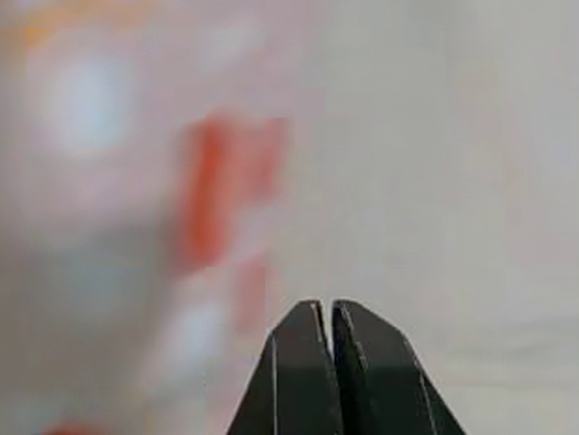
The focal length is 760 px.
**Question:** Next, the distance between point (408, 398) and point (36, 208).
(a) 66 millimeters (b) 18 millimeters (c) 34 millimeters
**Answer:** a

**Question:** Point (305, 344) is how far from the camera?
(a) 53 millimeters (b) 92 millimeters (c) 30 millimeters
**Answer:** b

**Question:** For this image, is point (381, 342) less than 40 millimeters away from the camera?
(a) Yes (b) No
**Answer:** b

**Question:** depth of point (310, 415)
(a) 81 millimeters (b) 23 millimeters (c) 43 millimeters
**Answer:** a

**Question:** How far into the scene is point (36, 208), counting from the camera?
(a) 238 millimeters (b) 993 millimeters (c) 487 millimeters (d) 117 millimeters
**Answer:** d

**Question:** What distance separates point (350, 329) from the camera?
(a) 364 millimeters (b) 93 millimeters (c) 231 millimeters (d) 146 millimeters
**Answer:** b

**Question:** Between point (381, 342) and point (68, 234), what's the distance?
(a) 436 millimeters (b) 58 millimeters (c) 114 millimeters (d) 223 millimeters
**Answer:** b

